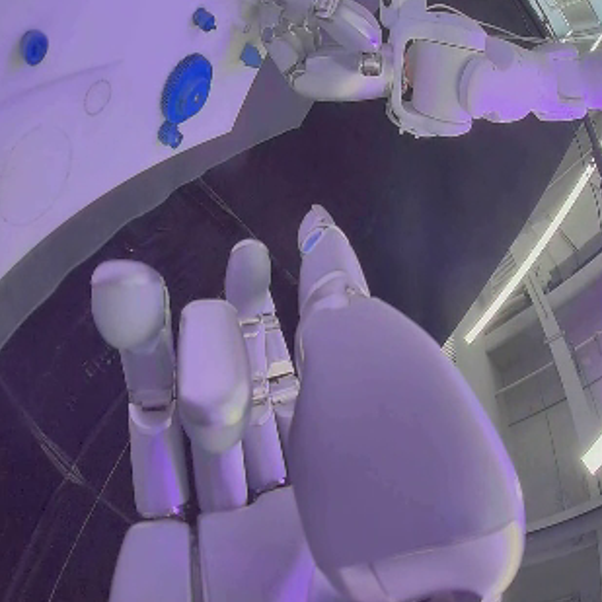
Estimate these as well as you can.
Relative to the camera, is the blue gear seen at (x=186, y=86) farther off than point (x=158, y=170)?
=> No
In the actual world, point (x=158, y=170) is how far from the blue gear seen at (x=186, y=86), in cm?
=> My estimate is 11.1 centimetres.
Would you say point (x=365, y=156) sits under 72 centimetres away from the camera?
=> No
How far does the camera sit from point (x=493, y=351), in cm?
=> The depth is 258.5 centimetres.
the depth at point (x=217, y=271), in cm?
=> 86.1 centimetres from the camera.
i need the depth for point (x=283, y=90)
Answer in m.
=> The depth is 0.471 metres.
